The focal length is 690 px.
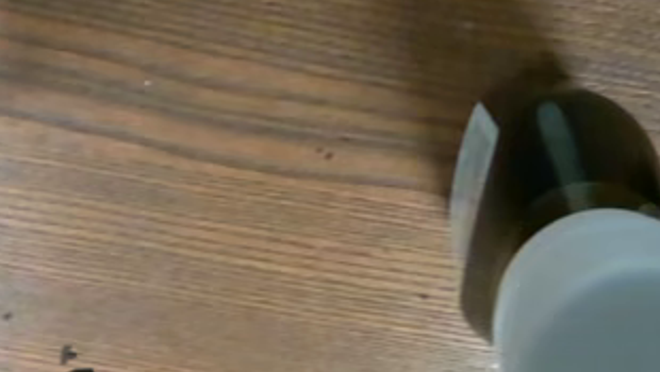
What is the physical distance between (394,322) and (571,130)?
0.320ft

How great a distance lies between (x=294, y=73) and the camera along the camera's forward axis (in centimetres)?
18.2

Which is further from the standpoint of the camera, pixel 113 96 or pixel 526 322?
pixel 113 96

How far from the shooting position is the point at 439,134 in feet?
0.593

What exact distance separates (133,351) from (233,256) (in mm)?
42

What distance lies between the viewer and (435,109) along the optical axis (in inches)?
7.06

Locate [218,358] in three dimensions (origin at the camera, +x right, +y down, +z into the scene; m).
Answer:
(-0.031, 0.049, 0.205)

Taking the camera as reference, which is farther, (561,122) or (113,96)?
(113,96)

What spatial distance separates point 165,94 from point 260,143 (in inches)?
1.11

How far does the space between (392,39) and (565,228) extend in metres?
0.102

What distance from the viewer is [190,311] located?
202 millimetres

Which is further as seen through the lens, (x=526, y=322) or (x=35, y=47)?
(x=35, y=47)

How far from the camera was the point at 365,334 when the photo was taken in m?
0.197

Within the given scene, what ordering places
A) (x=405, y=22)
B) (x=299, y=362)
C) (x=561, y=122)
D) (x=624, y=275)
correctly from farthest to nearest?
(x=299, y=362), (x=405, y=22), (x=561, y=122), (x=624, y=275)

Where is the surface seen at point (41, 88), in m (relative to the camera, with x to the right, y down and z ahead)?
(-0.076, -0.026, 0.193)

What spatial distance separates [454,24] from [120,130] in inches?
3.68

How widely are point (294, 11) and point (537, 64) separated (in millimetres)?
64

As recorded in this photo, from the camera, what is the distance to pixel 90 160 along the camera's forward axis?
0.196 meters

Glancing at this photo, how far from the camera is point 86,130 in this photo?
194mm

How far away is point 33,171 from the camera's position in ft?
0.652

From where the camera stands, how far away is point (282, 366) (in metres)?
0.203

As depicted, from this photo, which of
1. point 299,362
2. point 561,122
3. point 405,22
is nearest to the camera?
point 561,122

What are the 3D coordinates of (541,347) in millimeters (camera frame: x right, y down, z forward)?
(23, 18, 75)
